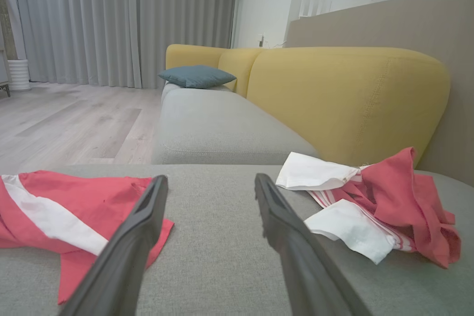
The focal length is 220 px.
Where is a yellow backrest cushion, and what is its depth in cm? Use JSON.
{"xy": [358, 98], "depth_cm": 65.7}
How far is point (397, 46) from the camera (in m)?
0.851
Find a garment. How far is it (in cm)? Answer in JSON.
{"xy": [61, 214], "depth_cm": 25.9}
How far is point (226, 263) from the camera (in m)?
0.259
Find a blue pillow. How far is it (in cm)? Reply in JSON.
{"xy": [198, 76], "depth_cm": 167.3}
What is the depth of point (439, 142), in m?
0.696
